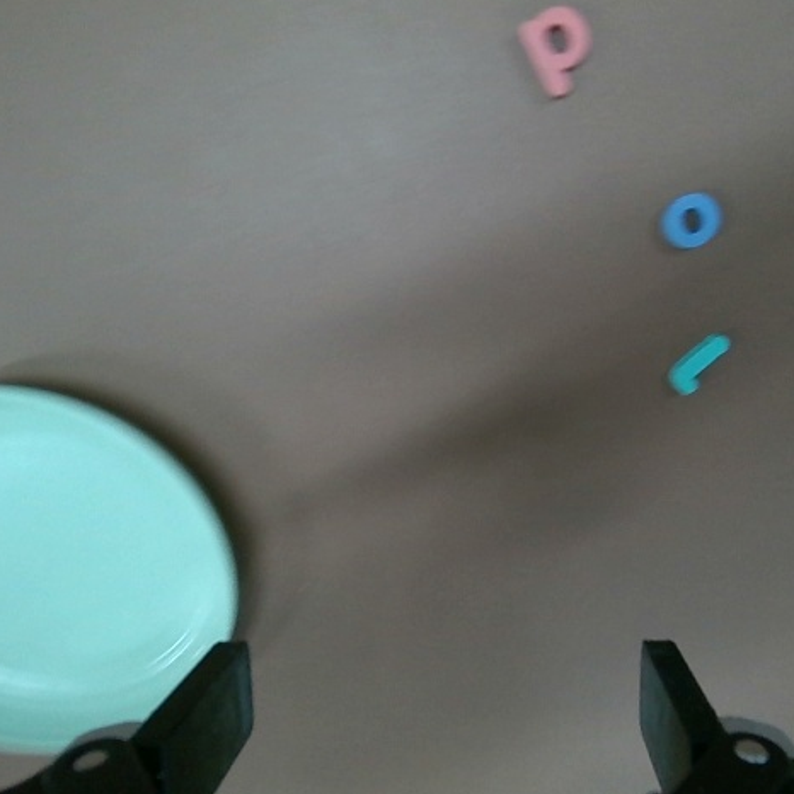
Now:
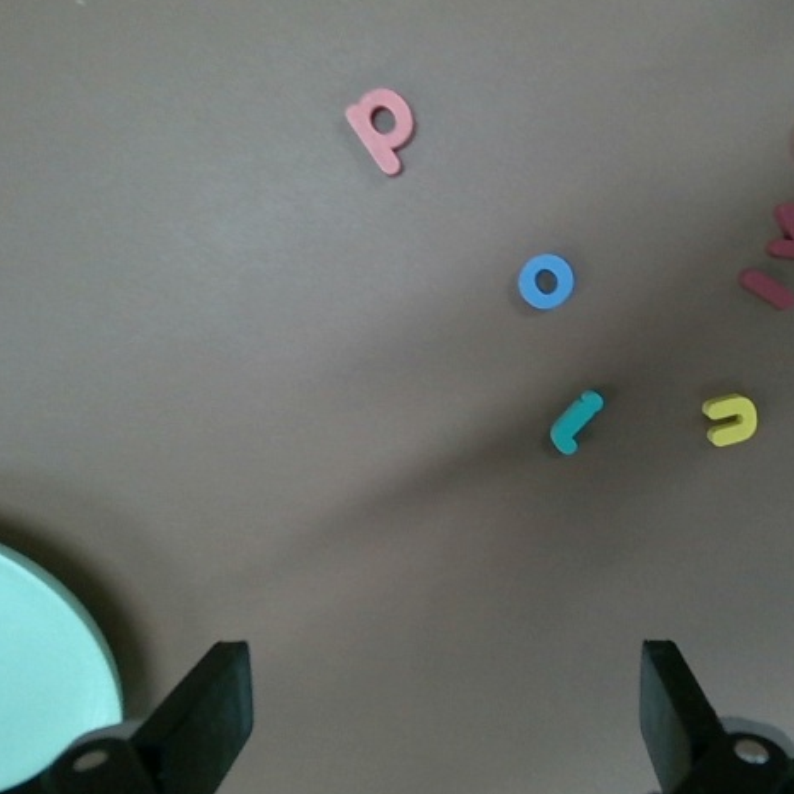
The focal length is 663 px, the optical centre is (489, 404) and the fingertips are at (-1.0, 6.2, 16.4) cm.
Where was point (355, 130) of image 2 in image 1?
[526, 47]
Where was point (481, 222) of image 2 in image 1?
[636, 154]
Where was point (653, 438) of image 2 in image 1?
[767, 387]
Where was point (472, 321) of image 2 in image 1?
[613, 253]
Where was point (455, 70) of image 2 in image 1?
out of view
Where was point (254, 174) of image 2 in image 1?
[418, 82]
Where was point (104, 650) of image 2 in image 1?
[221, 531]
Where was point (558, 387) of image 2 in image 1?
[686, 326]
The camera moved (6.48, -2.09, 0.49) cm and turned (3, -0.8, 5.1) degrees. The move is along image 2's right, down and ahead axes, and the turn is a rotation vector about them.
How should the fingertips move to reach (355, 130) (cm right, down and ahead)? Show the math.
Match in image 1: (526, 47)
Lens distortion: small
Without the rotation = (526, 47) rotated by (-3, 0.8, -5.1) degrees = (505, 88)
Disparity in x = 505 - 355 = 150 px
Pixels from centre = 505 - 489 = 16 px
Depth = (focal length * move right - pixels from centre * move ahead) / disparity = (663 * 6.48 - 16 * 0.49) / 150 = (4296.24 - 7.84) / 150 = 4288.4 / 150 = 28.6 cm
Right of the camera = (x - centre x) * depth / focal length = (355 - 489) * 28.6 / 663 = -5.8 cm
Down from the camera = (y - centre y) * depth / focal length = (130 - 404) * 28.6 / 663 = -11.8 cm
From the fingertips = (right, down, depth) - fingertips = (-5.8, -11.8, 28.6) - (-1.0, 6.2, 16.4) = (-4.8, -18.0, 12.2) cm
Between the fingers? no
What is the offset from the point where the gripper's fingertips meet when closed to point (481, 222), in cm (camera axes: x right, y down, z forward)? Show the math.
Match in image 1: (636, 154)
Lens distortion: small
Without the rotation = (636, 154) rotated by (-3, 0.8, -5.1) degrees = (622, 180)
Disparity in x = 622 - 481 = 141 px
Pixels from centre = 622 - 489 = 133 px
Depth = (focal length * move right - pixels from centre * move ahead) / disparity = (663 * 6.48 - 133 * 0.49) / 141 = (4296.24 - 65.17) / 141 = 4231.07 / 141 = 30.0 cm
Right of the camera = (x - centre x) * depth / focal length = (481 - 489) * 30.0 / 663 = -0.4 cm
Down from the camera = (y - centre y) * depth / focal length = (222 - 404) * 30.0 / 663 = -8.2 cm
From the fingertips = (right, down, depth) - fingertips = (-0.4, -8.2, 30.0) - (-1.0, 6.2, 16.4) = (0.6, -14.4, 13.6) cm
Between the fingers? no
